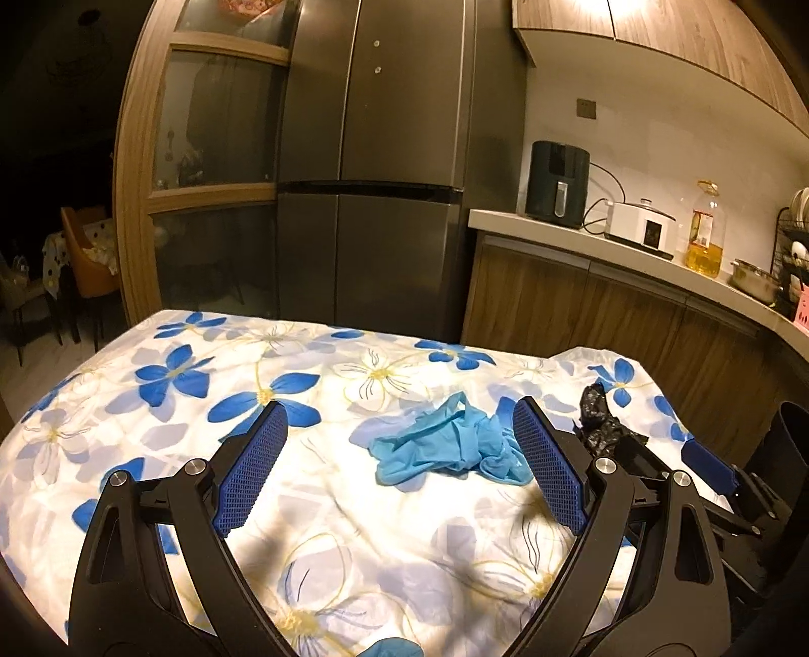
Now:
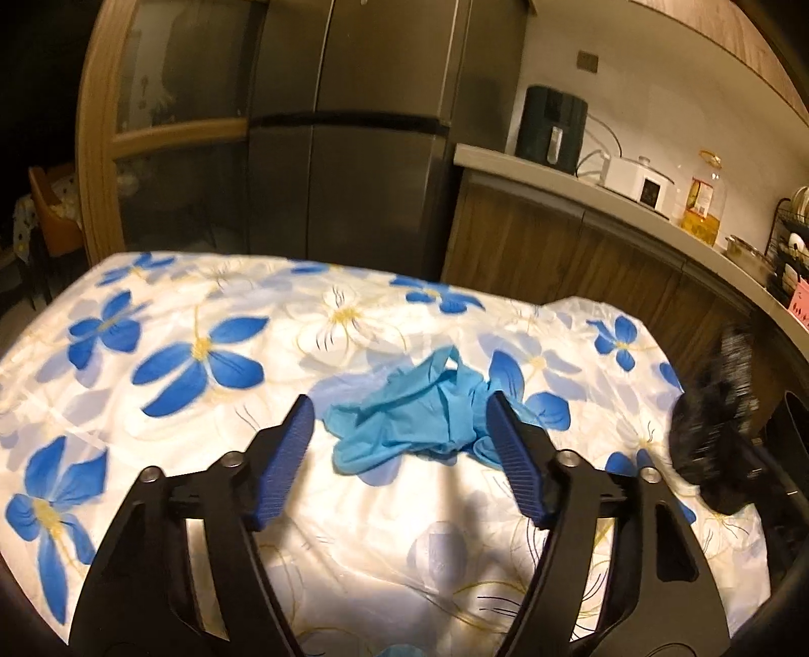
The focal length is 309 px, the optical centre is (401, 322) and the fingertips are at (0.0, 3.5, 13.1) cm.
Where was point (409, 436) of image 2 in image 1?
[432, 457]
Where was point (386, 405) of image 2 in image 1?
[414, 435]
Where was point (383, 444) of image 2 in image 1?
[413, 464]
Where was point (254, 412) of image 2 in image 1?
[316, 443]
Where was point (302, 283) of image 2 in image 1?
[342, 346]
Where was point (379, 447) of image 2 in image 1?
[410, 466]
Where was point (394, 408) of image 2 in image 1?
[420, 437]
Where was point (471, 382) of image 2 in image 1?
[476, 418]
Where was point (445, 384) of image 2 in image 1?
[457, 420]
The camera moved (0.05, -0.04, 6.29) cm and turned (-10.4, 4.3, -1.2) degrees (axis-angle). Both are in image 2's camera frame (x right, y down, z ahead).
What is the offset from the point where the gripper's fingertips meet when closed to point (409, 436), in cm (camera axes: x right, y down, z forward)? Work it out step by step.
Match in image 1: (432, 457)
Lens distortion: too large to triangulate
Estimated depth ≈ 14.0 cm
Right of the camera ≈ 0.4 cm
Down from the camera ≈ 5.4 cm
Offset = (right, down, depth) - fingertips = (0.4, 5.4, 14.0) - (0.0, 3.5, 13.1) = (0.4, 1.9, 0.9) cm
Between the fingers? no
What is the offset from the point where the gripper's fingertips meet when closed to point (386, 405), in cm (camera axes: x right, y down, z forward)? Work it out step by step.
Match in image 1: (414, 435)
Lens distortion: too large to triangulate
Estimated depth ≈ 14.6 cm
Right of the camera = (x - centre x) × depth / focal length = (386 - 401) × 14.6 / 309 = -0.7 cm
Down from the camera = (y - centre y) × depth / focal length = (405 - 322) × 14.6 / 309 = 3.9 cm
Offset = (right, down, depth) - fingertips = (-0.7, 3.9, 14.6) - (0.0, 3.5, 13.1) = (-0.7, 0.4, 1.5) cm
Between the fingers? maybe
